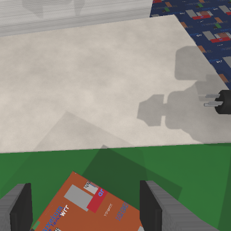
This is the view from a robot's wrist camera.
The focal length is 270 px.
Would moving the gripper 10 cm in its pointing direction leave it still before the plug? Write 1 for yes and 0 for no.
1
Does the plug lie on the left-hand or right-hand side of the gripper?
Right.
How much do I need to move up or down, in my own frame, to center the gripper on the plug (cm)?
Up: 1.7 cm.
